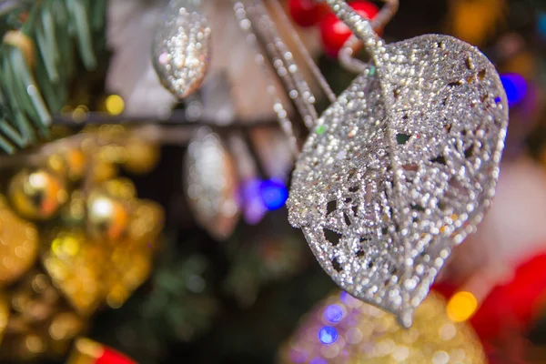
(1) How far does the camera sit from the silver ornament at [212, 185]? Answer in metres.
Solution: 0.185 m
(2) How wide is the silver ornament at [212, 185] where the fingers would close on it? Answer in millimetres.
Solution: 14 mm
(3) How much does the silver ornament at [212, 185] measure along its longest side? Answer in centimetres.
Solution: 3.1 cm
